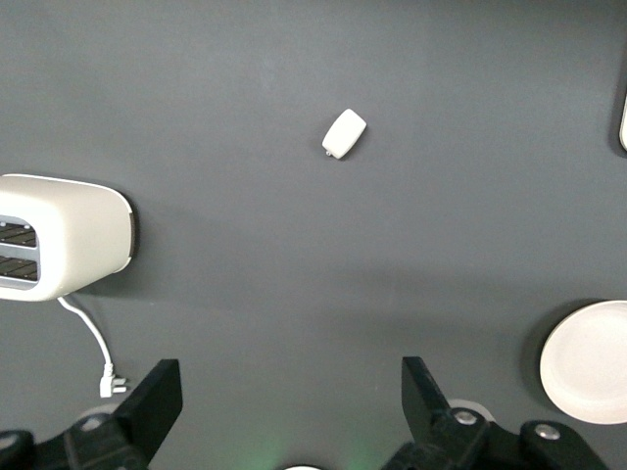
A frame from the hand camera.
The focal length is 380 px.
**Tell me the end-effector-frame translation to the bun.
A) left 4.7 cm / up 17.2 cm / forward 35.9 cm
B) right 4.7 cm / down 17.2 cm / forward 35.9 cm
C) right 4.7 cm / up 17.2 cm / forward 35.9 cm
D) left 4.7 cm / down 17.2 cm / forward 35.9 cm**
C

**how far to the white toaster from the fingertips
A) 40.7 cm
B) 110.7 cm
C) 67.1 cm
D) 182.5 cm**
A

